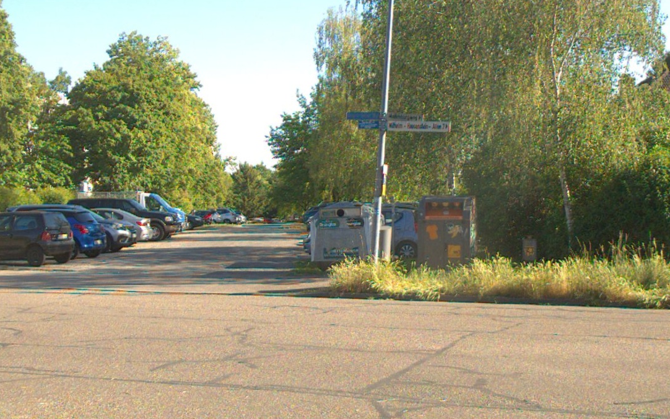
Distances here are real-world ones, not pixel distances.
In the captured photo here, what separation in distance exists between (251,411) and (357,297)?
39.6 ft

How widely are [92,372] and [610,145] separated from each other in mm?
15199

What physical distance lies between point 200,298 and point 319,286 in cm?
299

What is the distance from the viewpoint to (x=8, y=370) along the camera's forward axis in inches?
389

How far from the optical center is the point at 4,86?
7888cm

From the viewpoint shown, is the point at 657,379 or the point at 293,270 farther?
the point at 293,270

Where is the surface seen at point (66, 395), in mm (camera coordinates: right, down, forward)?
(-2237, 1481, 8340)

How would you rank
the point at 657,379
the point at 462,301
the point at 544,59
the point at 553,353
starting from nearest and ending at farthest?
the point at 657,379 < the point at 553,353 < the point at 462,301 < the point at 544,59

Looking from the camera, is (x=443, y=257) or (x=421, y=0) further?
(x=421, y=0)

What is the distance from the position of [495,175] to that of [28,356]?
1989 cm

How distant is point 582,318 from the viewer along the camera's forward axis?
48.9ft

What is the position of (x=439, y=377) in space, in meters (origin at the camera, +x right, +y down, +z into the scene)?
(0.97, 1.48, 9.22)

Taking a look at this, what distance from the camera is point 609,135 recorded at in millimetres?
22991

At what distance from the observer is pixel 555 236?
989 inches

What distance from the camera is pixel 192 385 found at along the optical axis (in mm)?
8760

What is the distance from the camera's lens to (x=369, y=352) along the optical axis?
433 inches

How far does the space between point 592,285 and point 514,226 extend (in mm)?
9457

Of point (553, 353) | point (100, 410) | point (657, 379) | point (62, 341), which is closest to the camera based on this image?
point (100, 410)

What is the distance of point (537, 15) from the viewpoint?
22083 millimetres

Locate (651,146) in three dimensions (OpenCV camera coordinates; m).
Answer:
(8.12, -1.53, 25.64)

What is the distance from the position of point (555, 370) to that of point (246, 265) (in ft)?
57.1

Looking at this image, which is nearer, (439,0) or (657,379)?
(657,379)

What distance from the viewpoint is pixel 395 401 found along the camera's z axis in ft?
26.6
